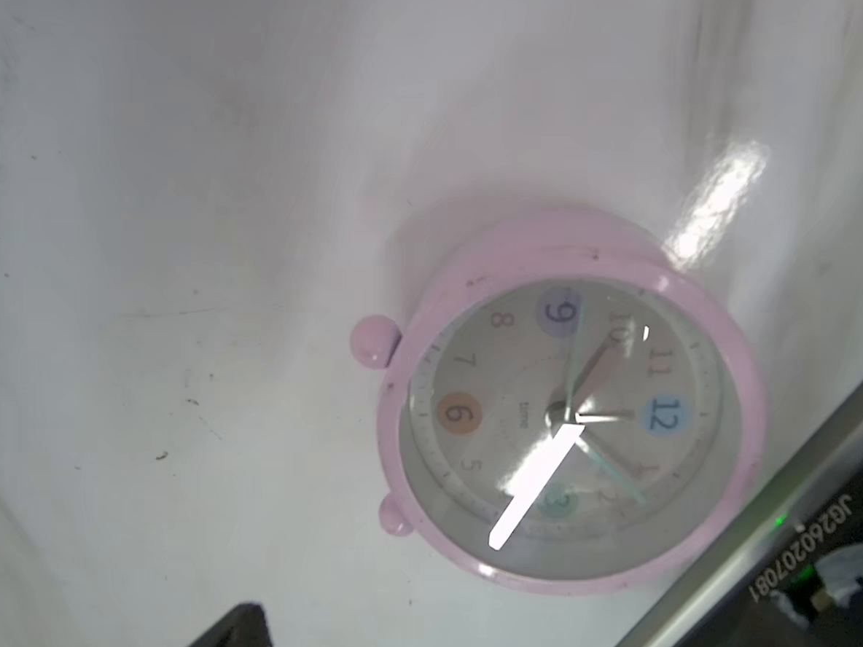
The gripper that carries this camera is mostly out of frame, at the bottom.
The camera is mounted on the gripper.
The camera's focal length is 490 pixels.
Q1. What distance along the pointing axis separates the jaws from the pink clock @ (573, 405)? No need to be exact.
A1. Around 5 centimetres to go.

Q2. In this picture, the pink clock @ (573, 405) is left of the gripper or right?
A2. Right, as far as I can tell.

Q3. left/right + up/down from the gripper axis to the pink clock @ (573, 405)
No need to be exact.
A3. The gripper should go 2 centimetres right and 2 centimetres up.

